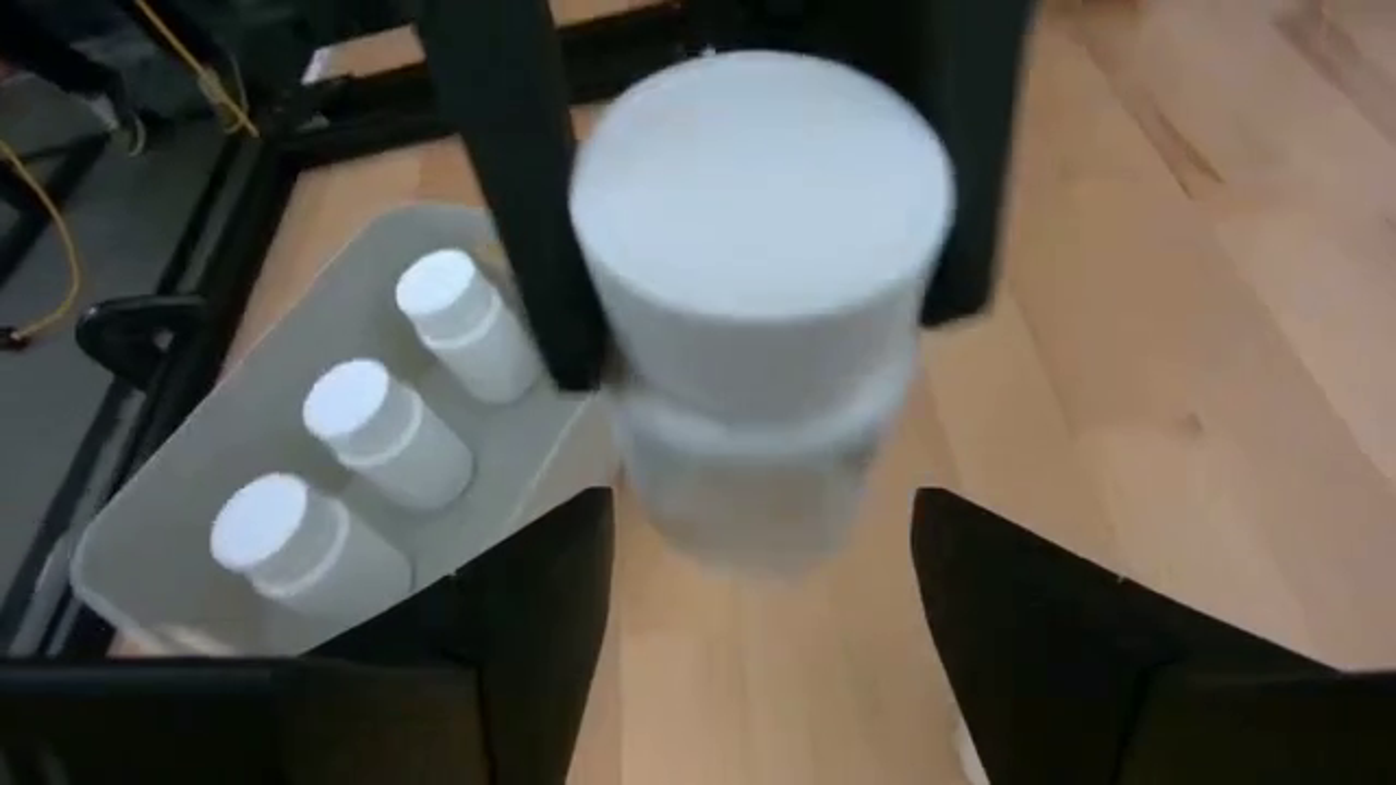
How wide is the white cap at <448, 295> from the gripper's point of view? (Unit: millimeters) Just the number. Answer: 34
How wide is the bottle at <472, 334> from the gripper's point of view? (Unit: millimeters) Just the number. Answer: 37
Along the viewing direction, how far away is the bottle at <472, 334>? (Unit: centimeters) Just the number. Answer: 30.0
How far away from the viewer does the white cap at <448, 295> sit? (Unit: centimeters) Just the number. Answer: 28.7
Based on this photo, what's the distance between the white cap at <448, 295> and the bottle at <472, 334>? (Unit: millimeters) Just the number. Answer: 20
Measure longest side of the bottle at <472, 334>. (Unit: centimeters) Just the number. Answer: 7.4
